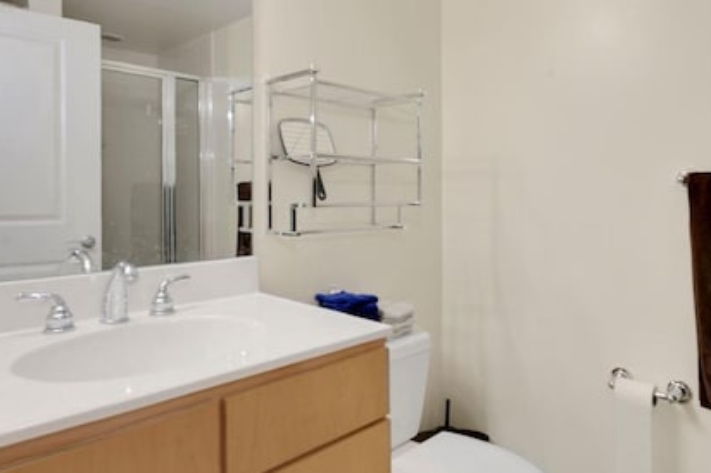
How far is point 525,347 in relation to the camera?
1.78 metres

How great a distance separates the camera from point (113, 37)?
126 centimetres

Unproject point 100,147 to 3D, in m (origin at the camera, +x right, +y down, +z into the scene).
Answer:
(-0.60, -0.21, 1.25)

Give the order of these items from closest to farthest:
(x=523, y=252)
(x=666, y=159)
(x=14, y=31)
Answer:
1. (x=14, y=31)
2. (x=666, y=159)
3. (x=523, y=252)

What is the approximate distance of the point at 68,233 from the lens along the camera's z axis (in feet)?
3.99

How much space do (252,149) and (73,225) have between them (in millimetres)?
491

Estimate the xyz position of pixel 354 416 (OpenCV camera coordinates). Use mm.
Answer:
(4, 360, 1050)

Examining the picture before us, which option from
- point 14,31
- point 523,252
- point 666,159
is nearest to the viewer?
point 14,31

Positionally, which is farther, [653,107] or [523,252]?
[523,252]

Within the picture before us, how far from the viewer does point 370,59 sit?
5.69 ft

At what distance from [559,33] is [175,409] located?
5.11 feet

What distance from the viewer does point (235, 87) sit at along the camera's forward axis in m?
1.45

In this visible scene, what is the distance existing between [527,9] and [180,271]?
1.41 m

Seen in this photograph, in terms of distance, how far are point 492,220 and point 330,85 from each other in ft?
2.60

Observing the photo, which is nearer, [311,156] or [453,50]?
[311,156]

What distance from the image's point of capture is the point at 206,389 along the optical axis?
33.2 inches

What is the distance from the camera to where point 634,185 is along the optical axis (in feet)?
4.79

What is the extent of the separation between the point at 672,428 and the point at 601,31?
1225mm

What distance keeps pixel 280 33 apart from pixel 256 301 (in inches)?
31.0

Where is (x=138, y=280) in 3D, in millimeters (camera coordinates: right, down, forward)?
(-514, 101, 1288)

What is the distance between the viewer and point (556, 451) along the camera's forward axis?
1.71m

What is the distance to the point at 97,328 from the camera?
1.15 m
